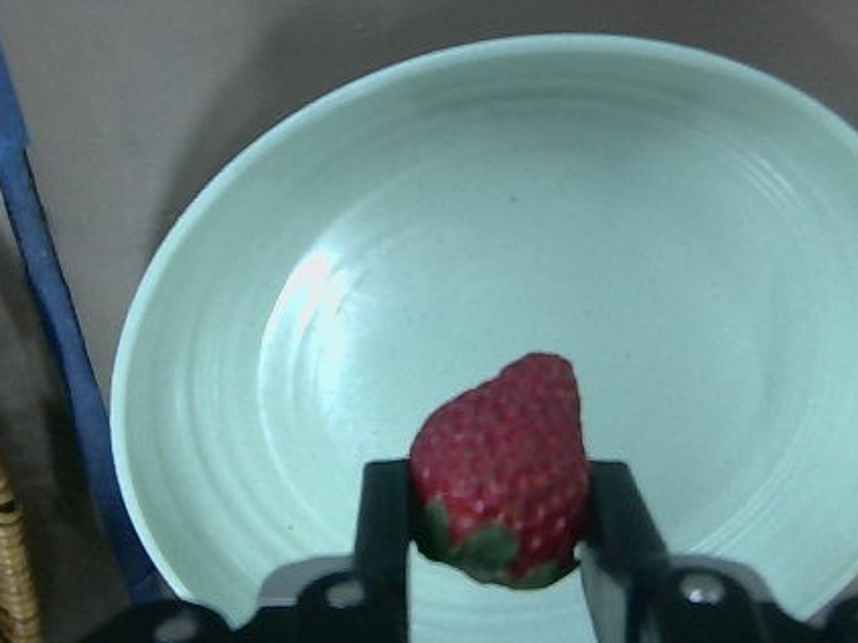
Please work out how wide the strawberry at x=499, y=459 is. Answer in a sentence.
I'd say 2.7 cm.

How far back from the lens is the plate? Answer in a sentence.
The camera is 21.4 cm from the plate.

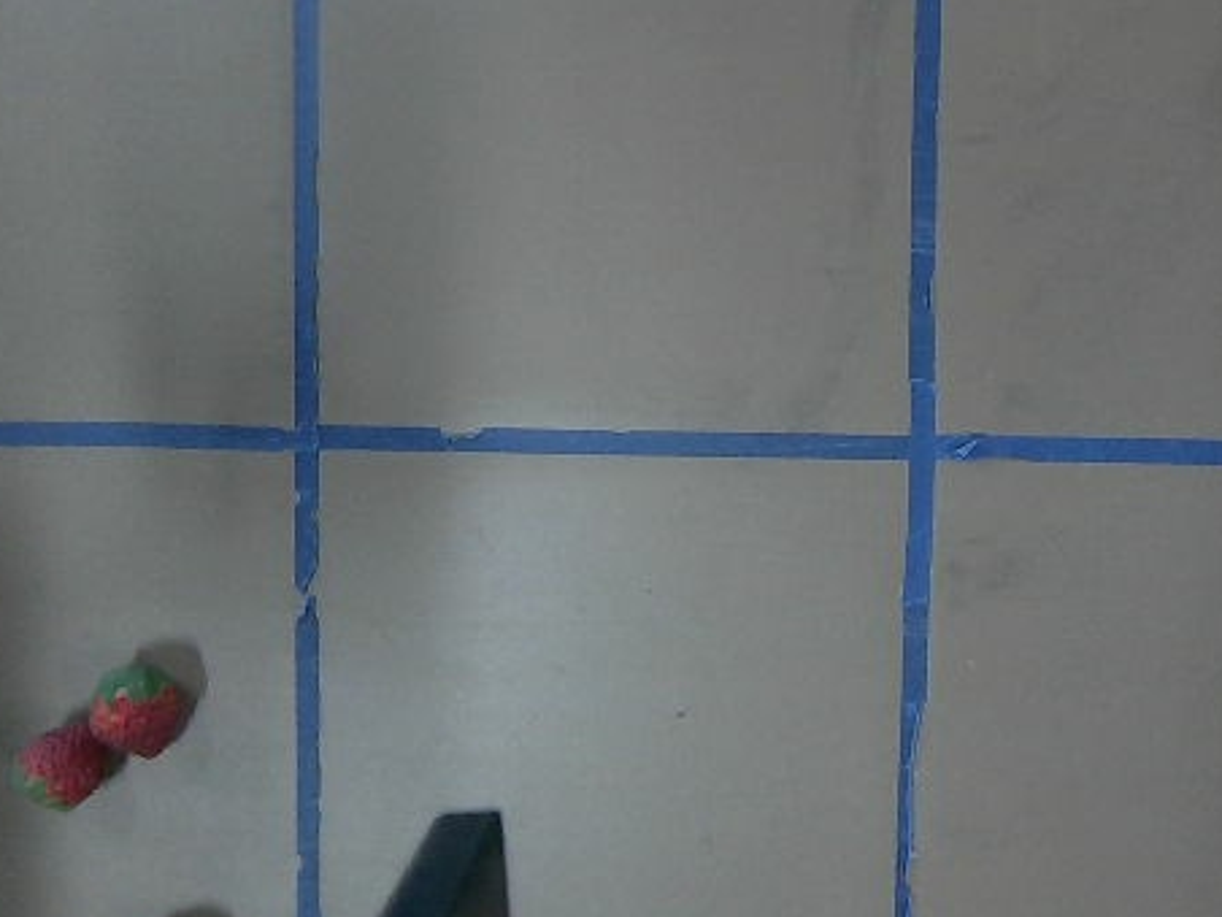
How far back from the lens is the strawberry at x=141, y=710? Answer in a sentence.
The camera is 48.0 cm from the strawberry at x=141, y=710.

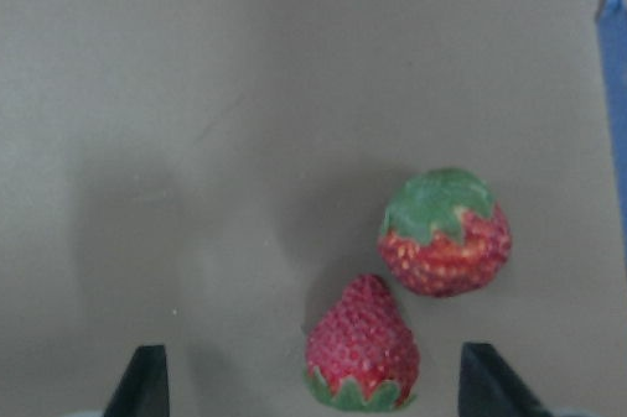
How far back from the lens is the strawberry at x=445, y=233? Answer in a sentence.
The camera is 13.5 cm from the strawberry at x=445, y=233.

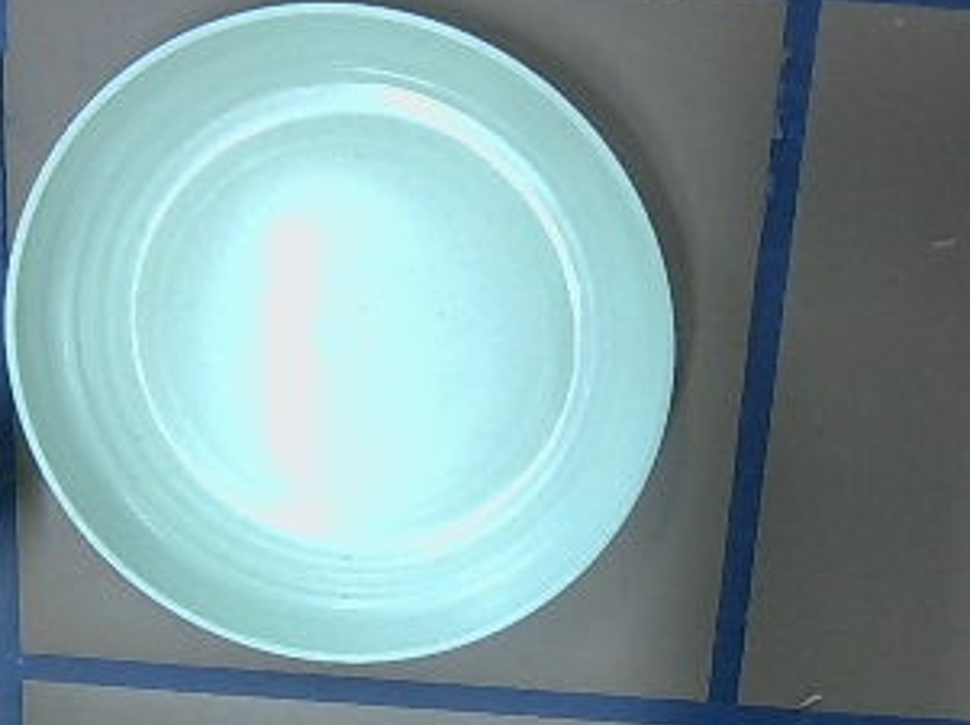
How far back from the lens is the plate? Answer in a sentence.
The camera is 45.7 cm from the plate.

